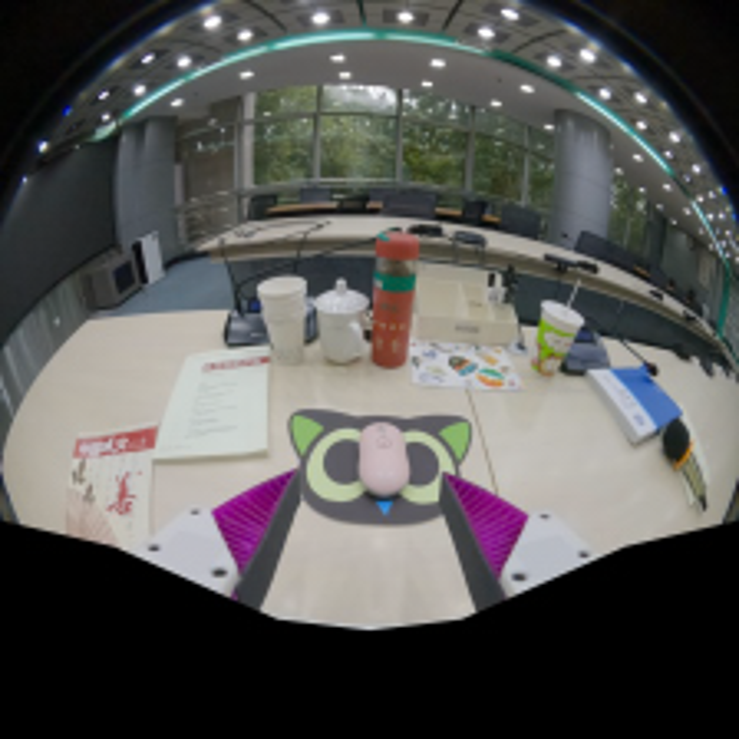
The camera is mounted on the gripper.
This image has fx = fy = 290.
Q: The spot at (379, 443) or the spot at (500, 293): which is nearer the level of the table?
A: The spot at (379, 443)
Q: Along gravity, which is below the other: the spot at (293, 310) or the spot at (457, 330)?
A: The spot at (457, 330)
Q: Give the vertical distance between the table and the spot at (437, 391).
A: About 0.0 centimeters
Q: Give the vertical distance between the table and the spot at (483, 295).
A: About 8.2 centimeters
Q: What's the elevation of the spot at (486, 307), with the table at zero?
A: About 6.7 centimeters
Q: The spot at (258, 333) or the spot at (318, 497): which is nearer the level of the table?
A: The spot at (318, 497)
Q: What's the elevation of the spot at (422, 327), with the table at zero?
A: About 2.8 centimeters
